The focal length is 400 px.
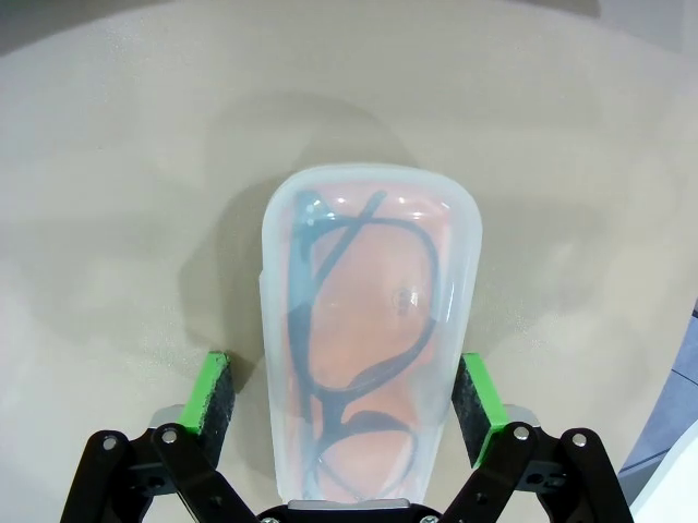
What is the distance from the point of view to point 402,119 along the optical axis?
118 mm

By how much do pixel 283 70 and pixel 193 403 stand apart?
0.107 metres

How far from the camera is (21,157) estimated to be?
0.123 m

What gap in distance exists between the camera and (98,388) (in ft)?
0.536

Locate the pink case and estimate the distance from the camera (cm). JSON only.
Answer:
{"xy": [371, 328], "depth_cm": 12.4}

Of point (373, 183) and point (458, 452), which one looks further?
point (458, 452)

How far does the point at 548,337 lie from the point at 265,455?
13.1cm

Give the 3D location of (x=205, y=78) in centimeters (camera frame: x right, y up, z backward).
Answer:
(-4.6, 6.5, -11.7)

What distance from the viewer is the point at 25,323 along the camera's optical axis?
0.153 metres

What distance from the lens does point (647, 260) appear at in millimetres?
124

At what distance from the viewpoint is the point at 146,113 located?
12.1cm

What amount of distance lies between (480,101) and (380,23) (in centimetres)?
4.1

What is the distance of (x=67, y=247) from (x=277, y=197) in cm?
9.8

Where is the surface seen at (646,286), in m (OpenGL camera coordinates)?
(0.121, -0.005, -0.127)

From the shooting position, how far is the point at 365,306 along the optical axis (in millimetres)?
122

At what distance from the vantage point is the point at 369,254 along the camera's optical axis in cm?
11.8
